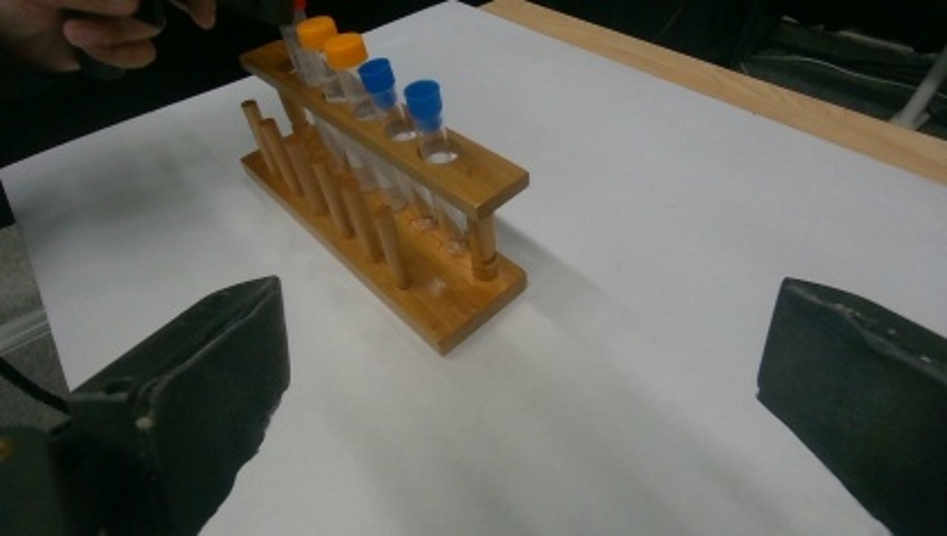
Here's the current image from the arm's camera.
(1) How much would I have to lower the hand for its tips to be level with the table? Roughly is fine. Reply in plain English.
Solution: The drop is 14cm.
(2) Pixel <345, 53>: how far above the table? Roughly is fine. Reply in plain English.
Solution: It's 12cm up.
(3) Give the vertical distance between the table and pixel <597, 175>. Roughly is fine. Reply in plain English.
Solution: Its height is 0cm.
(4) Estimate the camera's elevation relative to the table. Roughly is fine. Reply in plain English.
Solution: It's 23cm up.
